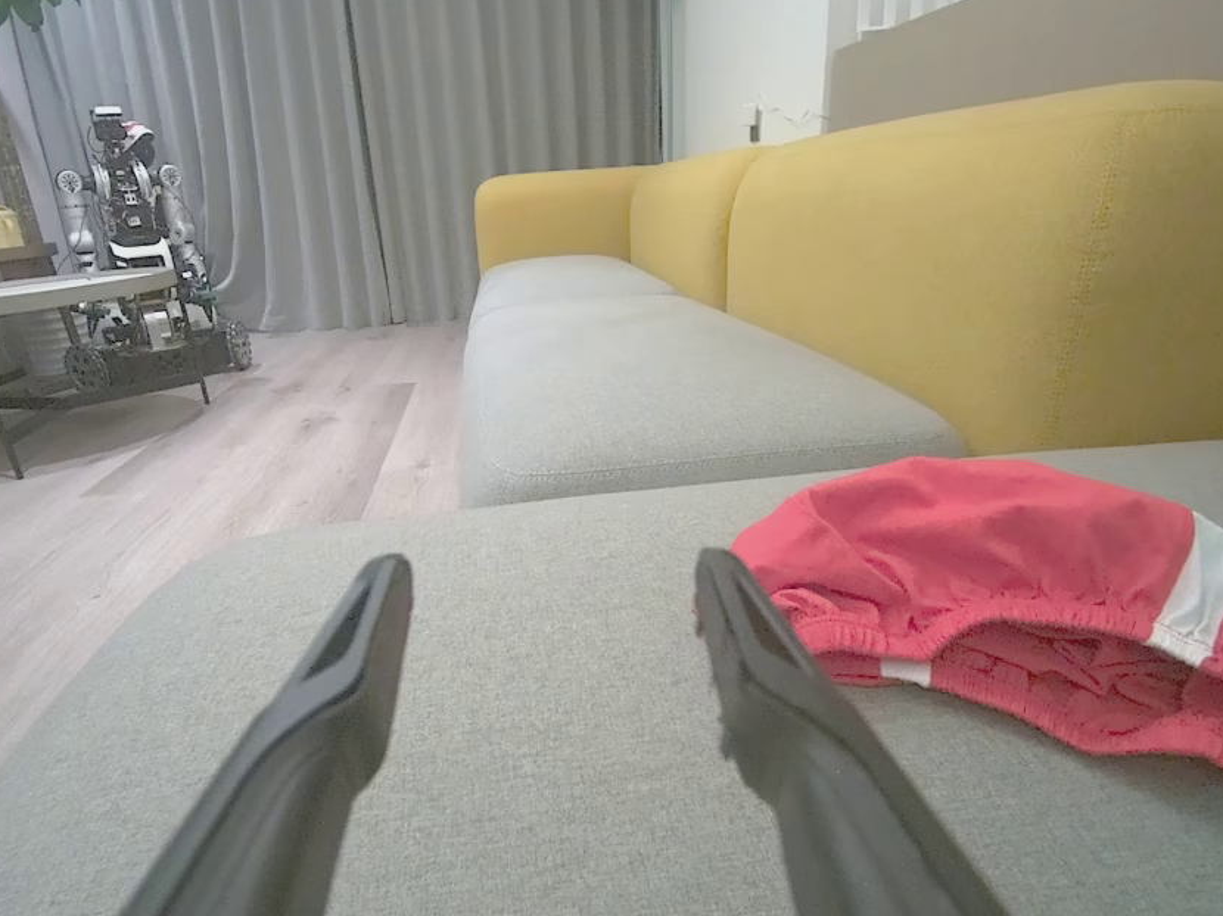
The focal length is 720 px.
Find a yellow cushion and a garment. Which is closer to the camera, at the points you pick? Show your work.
Yellow cushion: pixel (1049, 256), depth ≈ 70.7 cm
Garment: pixel (1015, 585), depth ≈ 31.1 cm
Comparison: 31.1 < 70.7
Closer to the camera: garment
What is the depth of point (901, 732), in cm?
30.6
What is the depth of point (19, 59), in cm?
328.3
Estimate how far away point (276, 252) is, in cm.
374.2
